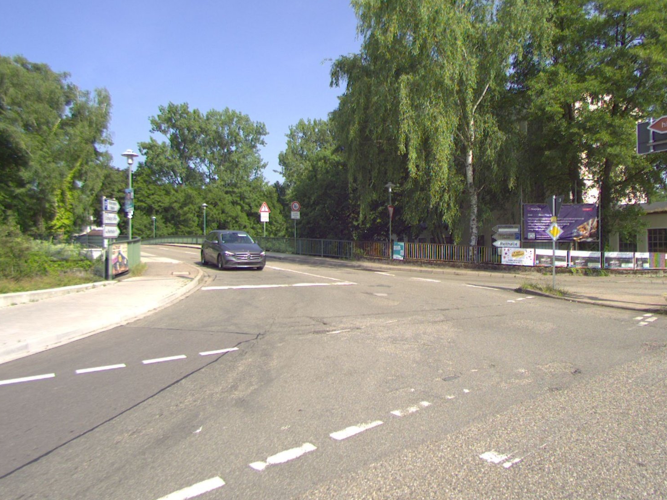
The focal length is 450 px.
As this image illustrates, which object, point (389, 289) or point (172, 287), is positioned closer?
point (172, 287)

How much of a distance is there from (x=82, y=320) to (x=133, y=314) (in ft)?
3.68

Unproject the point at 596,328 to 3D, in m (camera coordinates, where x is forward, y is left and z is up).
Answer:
(8.03, -4.83, -1.38)

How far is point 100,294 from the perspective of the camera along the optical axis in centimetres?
1018

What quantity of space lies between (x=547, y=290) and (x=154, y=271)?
12.2m

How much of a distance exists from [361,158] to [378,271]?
7335 millimetres

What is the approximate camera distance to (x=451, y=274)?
18.5 meters

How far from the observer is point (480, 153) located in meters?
21.7

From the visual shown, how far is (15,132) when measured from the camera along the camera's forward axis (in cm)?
3456

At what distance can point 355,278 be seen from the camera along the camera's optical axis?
1561cm

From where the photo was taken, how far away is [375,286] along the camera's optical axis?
13354 mm

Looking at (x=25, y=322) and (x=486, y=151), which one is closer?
(x=25, y=322)

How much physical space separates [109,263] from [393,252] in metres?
14.1

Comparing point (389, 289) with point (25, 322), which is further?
point (389, 289)

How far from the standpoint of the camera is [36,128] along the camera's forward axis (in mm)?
37072

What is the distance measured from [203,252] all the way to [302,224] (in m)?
12.0

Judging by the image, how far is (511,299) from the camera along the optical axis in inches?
450

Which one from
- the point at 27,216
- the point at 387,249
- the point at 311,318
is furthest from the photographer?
the point at 27,216

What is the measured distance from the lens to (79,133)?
3889 cm

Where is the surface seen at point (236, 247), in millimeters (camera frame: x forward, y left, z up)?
(17755, 3753, 88)

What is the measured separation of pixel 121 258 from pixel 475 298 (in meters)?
10.0

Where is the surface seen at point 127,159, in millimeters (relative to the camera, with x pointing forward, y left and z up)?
(17249, 7726, 3288)

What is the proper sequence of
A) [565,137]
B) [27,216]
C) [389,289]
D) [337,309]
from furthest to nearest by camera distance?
1. [27,216]
2. [565,137]
3. [389,289]
4. [337,309]
